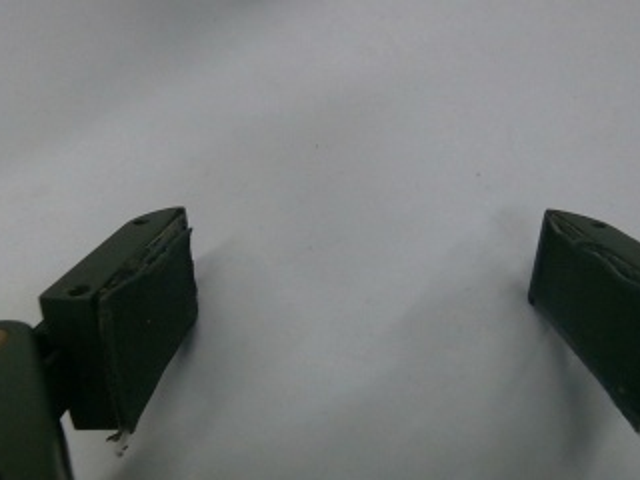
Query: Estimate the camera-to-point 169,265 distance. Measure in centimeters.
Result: roughly 7.8 centimetres
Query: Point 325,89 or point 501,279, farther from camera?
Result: point 325,89
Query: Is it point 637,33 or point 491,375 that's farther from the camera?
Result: point 637,33
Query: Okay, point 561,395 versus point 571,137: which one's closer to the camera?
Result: point 561,395
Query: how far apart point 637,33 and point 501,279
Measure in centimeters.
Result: roughly 10.6 centimetres
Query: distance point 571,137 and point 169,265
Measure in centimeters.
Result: roughly 11.4 centimetres
